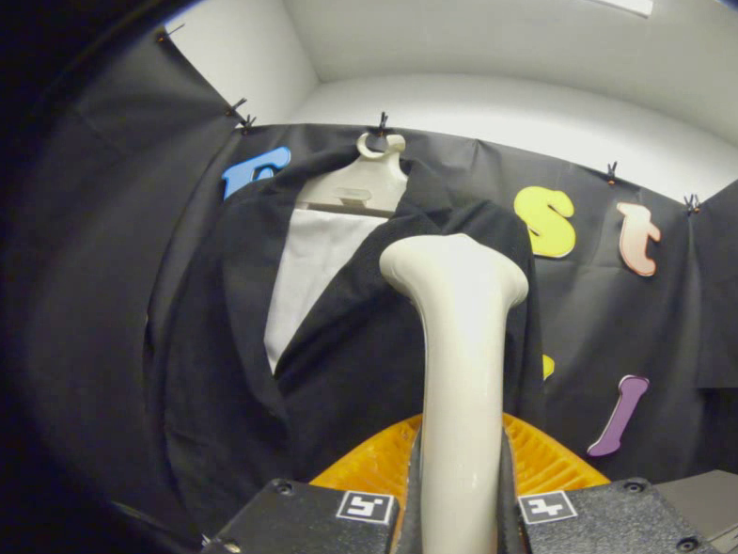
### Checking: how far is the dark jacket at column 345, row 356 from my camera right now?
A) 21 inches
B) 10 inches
B) 10 inches

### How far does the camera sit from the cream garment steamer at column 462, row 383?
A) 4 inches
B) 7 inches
A) 4 inches

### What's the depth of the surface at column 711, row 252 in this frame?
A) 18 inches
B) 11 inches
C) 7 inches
A) 18 inches

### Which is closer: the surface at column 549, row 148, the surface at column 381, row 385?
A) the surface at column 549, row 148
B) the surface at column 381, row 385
B) the surface at column 381, row 385

